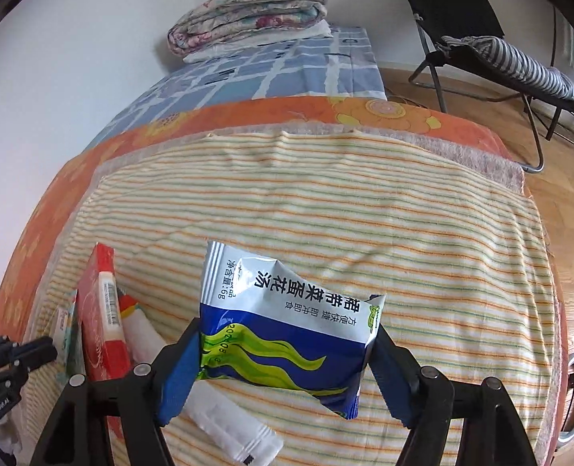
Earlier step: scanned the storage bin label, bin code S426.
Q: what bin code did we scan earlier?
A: The bin code was S426.
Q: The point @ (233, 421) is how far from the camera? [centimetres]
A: 10.0 cm.
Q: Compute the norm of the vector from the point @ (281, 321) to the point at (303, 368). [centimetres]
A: 2.2 cm.
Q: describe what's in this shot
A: A black gripper is around a shiny blue, silver and green packet over a bed with a striped sheet, with a red box and a white tube to the left and a folding chair or lounger in the background.
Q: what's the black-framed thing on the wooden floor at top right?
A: It looks like a folding chair or lounger with a striped cloth on it.
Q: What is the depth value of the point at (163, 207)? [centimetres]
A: 23.7 cm.
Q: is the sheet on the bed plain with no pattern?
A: No, the sheet is striped.
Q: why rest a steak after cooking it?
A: Resting lets the juices settle so less runs out when you cut it.
